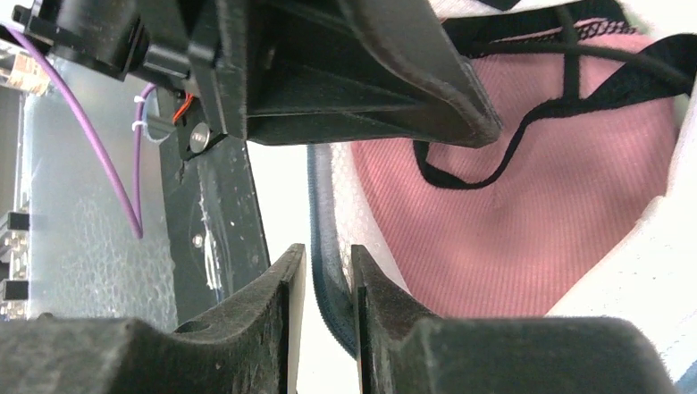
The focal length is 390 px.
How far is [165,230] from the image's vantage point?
0.40 metres

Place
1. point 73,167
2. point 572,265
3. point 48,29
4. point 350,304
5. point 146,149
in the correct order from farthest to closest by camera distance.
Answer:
point 73,167, point 146,149, point 48,29, point 572,265, point 350,304

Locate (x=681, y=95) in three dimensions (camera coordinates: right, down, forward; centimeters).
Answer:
(12.8, -3.9, 15.0)

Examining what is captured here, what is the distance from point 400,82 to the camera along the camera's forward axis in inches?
3.93

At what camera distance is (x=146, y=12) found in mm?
80

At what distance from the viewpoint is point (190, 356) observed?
43 millimetres

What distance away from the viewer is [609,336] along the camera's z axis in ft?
0.11

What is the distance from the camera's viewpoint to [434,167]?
7.16 inches

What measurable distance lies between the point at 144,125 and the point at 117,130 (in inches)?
2.80

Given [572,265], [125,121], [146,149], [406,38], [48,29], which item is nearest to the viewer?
[406,38]

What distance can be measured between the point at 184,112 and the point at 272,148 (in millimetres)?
134

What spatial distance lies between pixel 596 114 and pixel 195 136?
33.9cm

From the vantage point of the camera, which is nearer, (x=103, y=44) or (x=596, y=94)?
(x=596, y=94)

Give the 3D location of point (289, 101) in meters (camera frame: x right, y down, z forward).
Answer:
(-0.015, -0.024, 0.099)

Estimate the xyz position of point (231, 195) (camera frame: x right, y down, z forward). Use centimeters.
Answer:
(-10.4, -0.2, 34.5)

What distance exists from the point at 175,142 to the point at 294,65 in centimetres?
35.5

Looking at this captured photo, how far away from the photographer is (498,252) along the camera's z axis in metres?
0.16

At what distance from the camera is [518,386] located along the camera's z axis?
0.03m

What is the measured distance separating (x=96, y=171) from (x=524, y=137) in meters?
0.54

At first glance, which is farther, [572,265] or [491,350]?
[572,265]

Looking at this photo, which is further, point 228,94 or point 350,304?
point 350,304

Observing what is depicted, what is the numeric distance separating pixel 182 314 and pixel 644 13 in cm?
39.1

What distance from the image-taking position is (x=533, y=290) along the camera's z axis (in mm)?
150
